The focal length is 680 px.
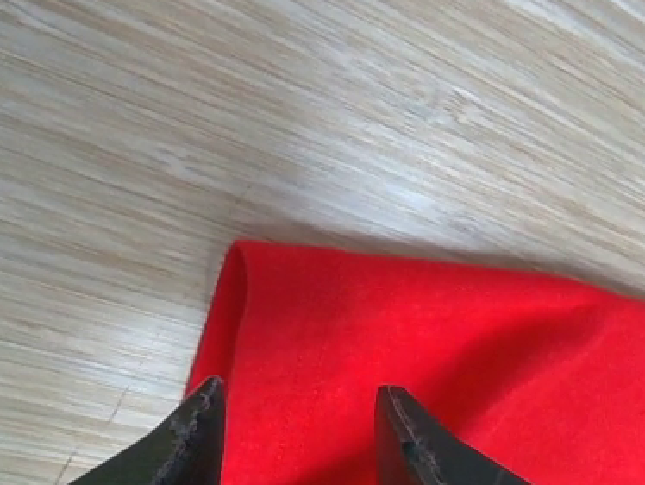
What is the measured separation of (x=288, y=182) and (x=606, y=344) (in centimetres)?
11.0

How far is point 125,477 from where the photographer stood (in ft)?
0.286

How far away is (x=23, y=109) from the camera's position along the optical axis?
0.462 feet

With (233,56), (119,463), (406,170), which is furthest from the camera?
(406,170)

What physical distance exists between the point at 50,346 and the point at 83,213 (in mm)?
35

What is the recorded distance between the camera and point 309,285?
0.168 meters

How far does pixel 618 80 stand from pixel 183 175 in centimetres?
11.0

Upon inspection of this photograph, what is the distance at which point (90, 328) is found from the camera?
16.2 cm

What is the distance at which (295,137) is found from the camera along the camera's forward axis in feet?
0.518

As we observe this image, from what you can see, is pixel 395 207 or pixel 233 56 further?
pixel 395 207

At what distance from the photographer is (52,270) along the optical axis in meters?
0.155

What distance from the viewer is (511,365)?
0.185 metres

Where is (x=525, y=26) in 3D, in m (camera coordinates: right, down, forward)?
(0.047, -0.050, 0.162)

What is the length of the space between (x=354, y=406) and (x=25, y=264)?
9.2 cm

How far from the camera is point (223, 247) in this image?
16.4 cm

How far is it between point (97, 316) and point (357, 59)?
8.5 centimetres

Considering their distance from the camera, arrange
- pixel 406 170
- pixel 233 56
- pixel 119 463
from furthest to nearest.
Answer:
pixel 406 170 → pixel 233 56 → pixel 119 463

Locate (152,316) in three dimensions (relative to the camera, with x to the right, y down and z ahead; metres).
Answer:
(-0.042, 0.018, 0.165)

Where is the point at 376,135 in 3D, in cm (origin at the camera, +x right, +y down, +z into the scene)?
(1.3, -2.5, 16.3)

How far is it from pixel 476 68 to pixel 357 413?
0.310 ft

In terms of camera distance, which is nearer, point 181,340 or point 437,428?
point 437,428

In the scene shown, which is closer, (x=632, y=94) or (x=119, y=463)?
(x=119, y=463)

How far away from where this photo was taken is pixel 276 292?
0.166 meters
